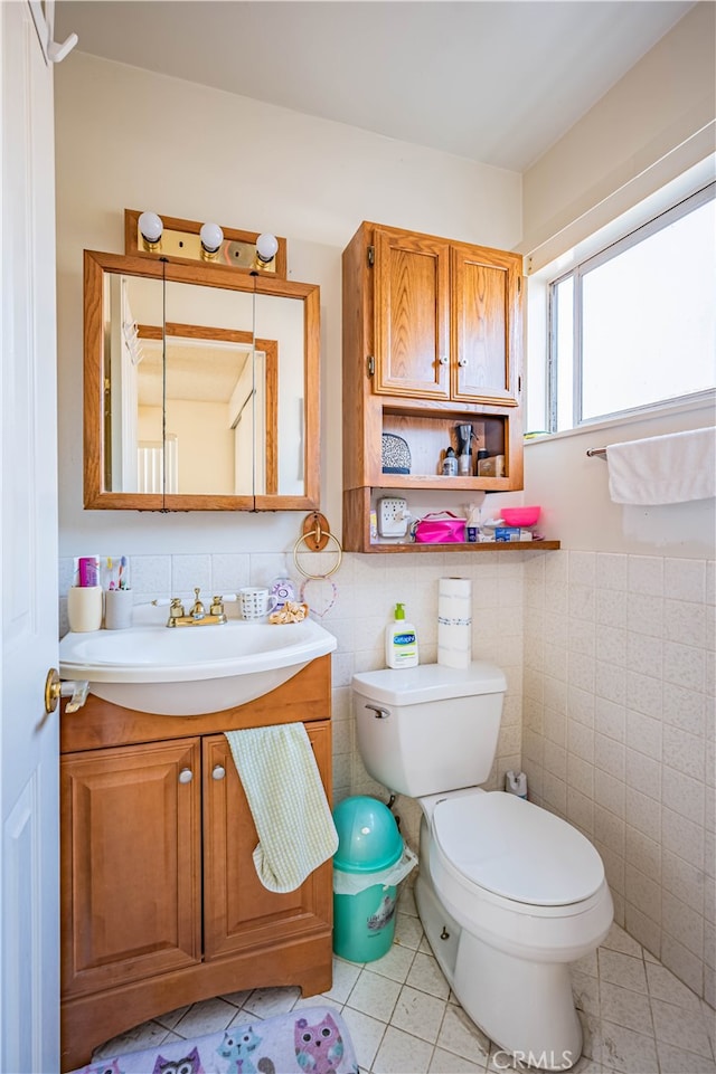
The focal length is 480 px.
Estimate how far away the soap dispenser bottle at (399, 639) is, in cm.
161.9
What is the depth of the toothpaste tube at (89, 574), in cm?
130.9
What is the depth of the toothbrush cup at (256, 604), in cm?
145.1
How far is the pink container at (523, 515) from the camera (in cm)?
182.3
